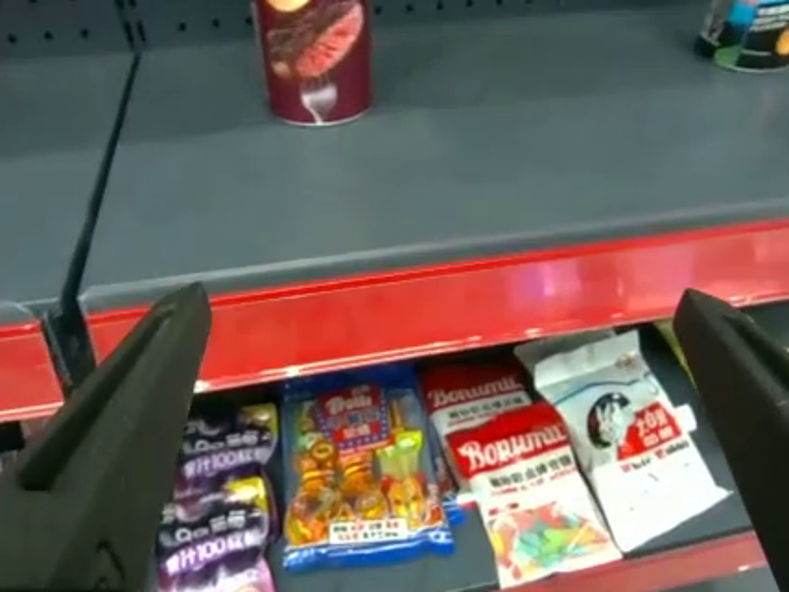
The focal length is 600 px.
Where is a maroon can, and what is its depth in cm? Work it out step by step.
Location: (314, 23)
Opposite edges: (264, 59), (369, 57)
Apparent size = √((369 - 264)² + (59 - 57)²) = 105 px
Physical size ≈ 6.0 cm
Depth = focal length · physical size / apparent size = 600 · 6.0 / 105 = 34.3 cm
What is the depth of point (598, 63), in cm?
41.6
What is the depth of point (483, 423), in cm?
65.6
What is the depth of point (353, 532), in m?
0.579
